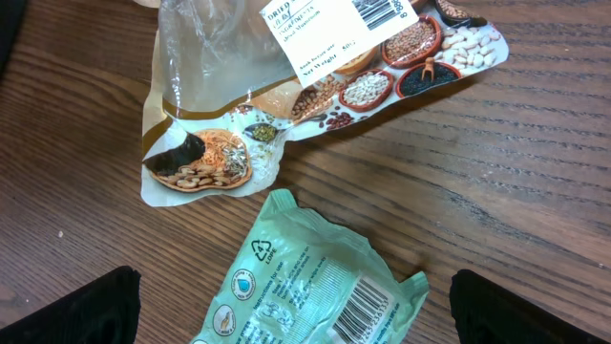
to line up with the gripper, the barcode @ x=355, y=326 should go in the frame to the left.
Going from the barcode @ x=355, y=326 to the mint-green foil packet @ x=312, y=291 in camera left/right, up/down and forward/back terms: 16 millimetres left, 11 millimetres up and 6 millimetres forward.
